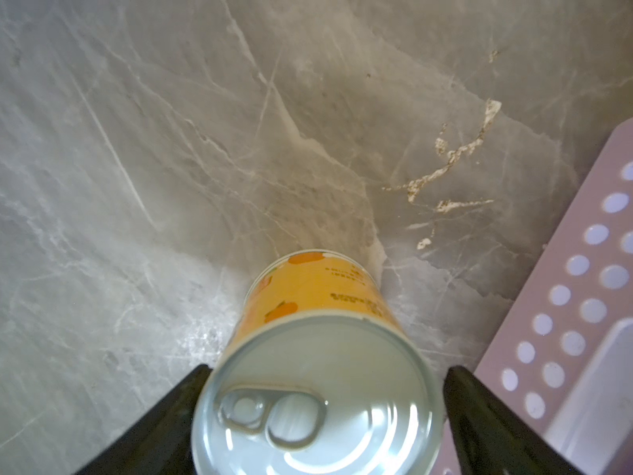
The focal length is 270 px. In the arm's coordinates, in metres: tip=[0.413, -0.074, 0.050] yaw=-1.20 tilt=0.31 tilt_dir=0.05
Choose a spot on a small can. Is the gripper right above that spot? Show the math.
Small can: pixel (321, 398)
Going straight down, the gripper lands at: (326, 380)
Offset right in the picture ≈ -0.003 m
Offset up in the picture ≈ 0.006 m, after correcting for the viewing angle (in raw pixels, the point is below the landing spot)
Picture right, in the arm's axes = (cos(yaw), sin(yaw)) = (cos(-1.20), sin(-1.20)) = (0.362, -0.932)
Picture up, in the arm's axes = (-sin(yaw), cos(yaw)) = (0.932, 0.362)
Move = offset right · picture right + offset up · picture up = -0.003 · (0.362, -0.932) + 0.006 · (0.932, 0.362) = (0.005, 0.005) m
Goal = tip + move = (0.413, -0.074) + (0.005, 0.005) = (0.418, -0.069) m
Length of the move = √(0.005² + 0.005²) = 0.007 m
Lined up (within 0.02 m)? 0.007 < 0.02, so yes
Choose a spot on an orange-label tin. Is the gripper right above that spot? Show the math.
Orange-label tin: pixel (302, 294)
Going straight down, the gripper lands at: (326, 380)
Offset right in the picture ≈ -0.008 m
Offset up in the picture ≈ 0.033 m
Picture right, in the arm's axes = (cos(yaw), sin(yaw)) = (cos(-1.20), sin(-1.20)) = (0.362, -0.932)
Picture up, in the arm's axes = (-sin(yaw), cos(yaw)) = (0.932, 0.362)
Move = offset right · picture right + offset up · picture up = -0.008 · (0.362, -0.932) + 0.033 · (0.932, 0.362) = (0.028, 0.019) m
Goal = tip + move = (0.413, -0.074) + (0.028, 0.019) = (0.441, -0.055) m
Length of the move = √(0.028² + 0.019²) = 0.034 m
Lined up (within 0.02 m)? 0.034 ≥ 0.02, so no
